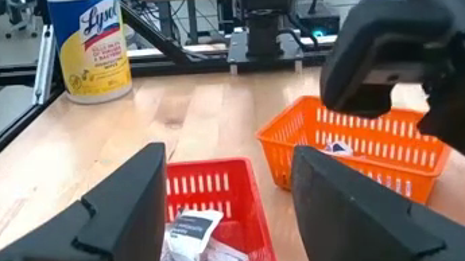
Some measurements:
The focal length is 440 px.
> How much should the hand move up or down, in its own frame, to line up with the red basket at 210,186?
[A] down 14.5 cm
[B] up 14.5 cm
[A]
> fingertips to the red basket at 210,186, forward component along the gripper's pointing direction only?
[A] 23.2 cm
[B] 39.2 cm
[A]
